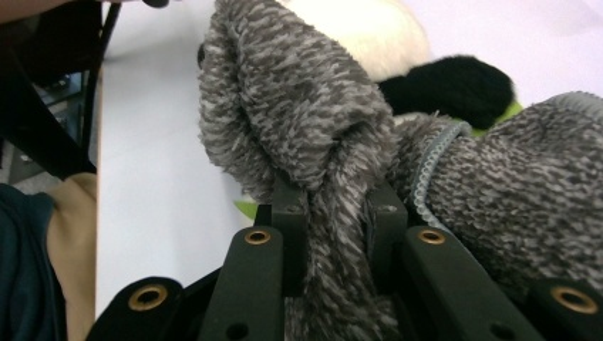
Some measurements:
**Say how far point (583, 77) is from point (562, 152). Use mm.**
218 millimeters

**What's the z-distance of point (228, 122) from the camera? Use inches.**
3.8 inches

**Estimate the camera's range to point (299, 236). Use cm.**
7.8 centimeters

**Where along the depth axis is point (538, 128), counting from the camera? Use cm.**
10.1 centimeters

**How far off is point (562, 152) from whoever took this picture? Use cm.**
8.9 centimeters

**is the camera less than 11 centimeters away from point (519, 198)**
yes

